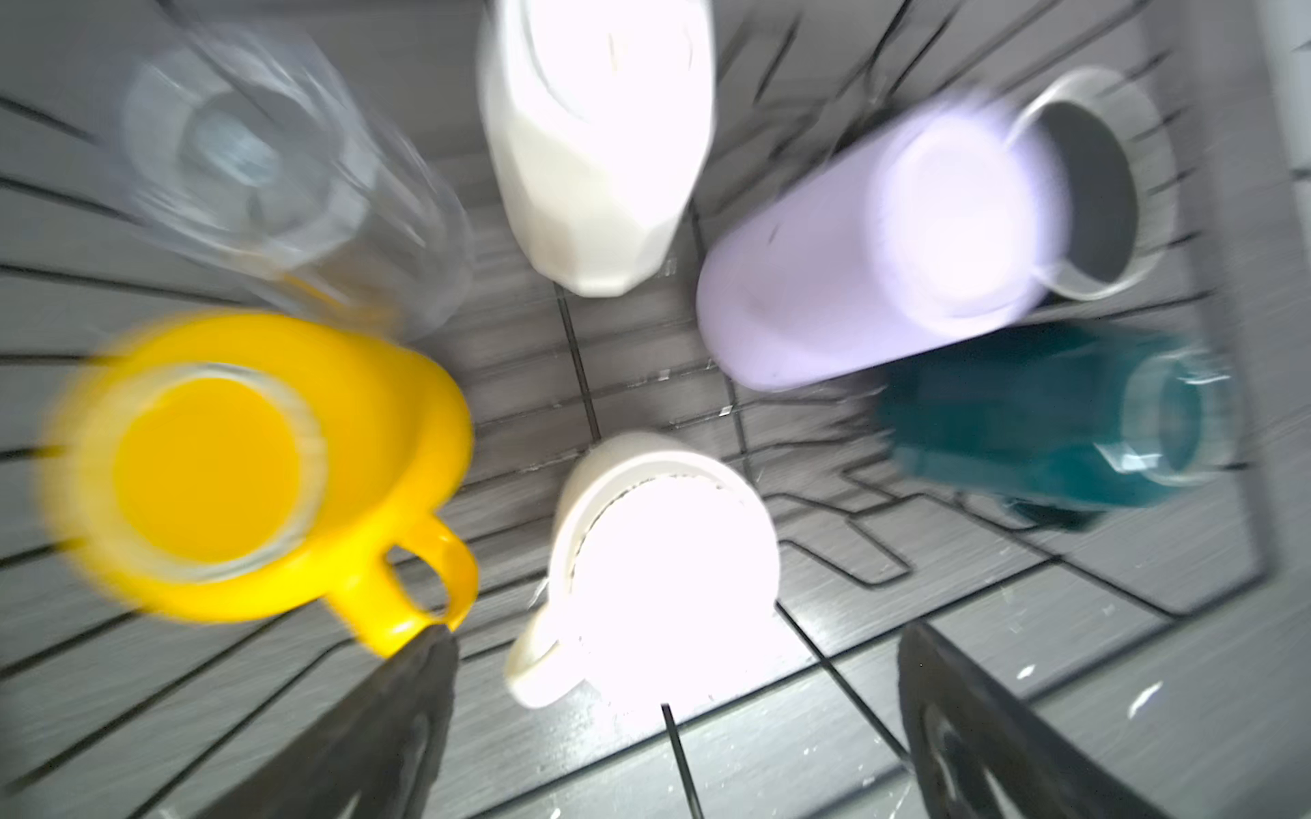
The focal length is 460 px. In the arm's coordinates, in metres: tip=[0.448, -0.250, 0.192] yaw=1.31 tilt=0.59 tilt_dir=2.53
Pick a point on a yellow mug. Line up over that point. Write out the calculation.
Yellow mug: pixel (266, 441)
Going straight down, the gripper lands at: (631, 575)
Offset right in the picture ≈ -0.094 m
Offset up in the picture ≈ 0.041 m
Picture right, in the arm's axes = (cos(yaw), sin(yaw)) = (cos(1.31), sin(1.31)) = (0.258, 0.966)
Picture up, in the arm's axes = (-sin(yaw), cos(yaw)) = (-0.966, 0.258)
Move = offset right × picture right + offset up × picture up = -0.094 × (0.258, 0.966) + 0.041 × (-0.966, 0.258) = (-0.064, -0.080) m
Target = tip + move = (0.448, -0.250) + (-0.064, -0.080) = (0.384, -0.330) m
Length of the move = √((-0.064)² + (-0.080)²) = 0.102 m
Lined up already (within 0.02 m)? 0.102 ≥ 0.02, so no
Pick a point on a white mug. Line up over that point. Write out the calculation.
White mug: pixel (662, 575)
Going straight down, the gripper lands at: (631, 575)
Offset right in the picture ≈ 0.010 m
Offset up in the picture ≈ -0.002 m
Picture right, in the arm's axes = (cos(yaw), sin(yaw)) = (cos(1.31), sin(1.31)) = (0.258, 0.966)
Picture up, in the arm's axes = (-sin(yaw), cos(yaw)) = (-0.966, 0.258)
Move = offset right × picture right + offset up × picture up = 0.010 × (0.258, 0.966) + (-0.002) × (-0.966, 0.258) = (0.005, 0.009) m
Target = tip + move = (0.448, -0.250) + (0.005, 0.009) = (0.453, -0.241) m
Length of the move = √(0.005² + 0.009²) = 0.010 m
Lined up already (within 0.02 m)? 0.010 < 0.02, so yes
